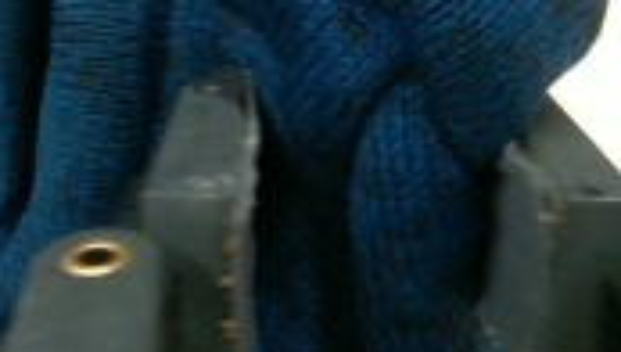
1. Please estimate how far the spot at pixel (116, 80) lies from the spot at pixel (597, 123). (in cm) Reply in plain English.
That's roughly 14.9 cm.
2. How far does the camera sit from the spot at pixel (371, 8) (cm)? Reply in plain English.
About 9.7 cm from the camera.
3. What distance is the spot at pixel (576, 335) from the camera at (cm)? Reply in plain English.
7.7 cm, roughly.
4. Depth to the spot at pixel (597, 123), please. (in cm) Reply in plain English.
About 22.5 cm from the camera.
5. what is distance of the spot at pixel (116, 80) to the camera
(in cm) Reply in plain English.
Maybe 13.0 cm.
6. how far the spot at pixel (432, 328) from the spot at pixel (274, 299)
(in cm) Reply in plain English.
Around 2.4 cm, point to point.
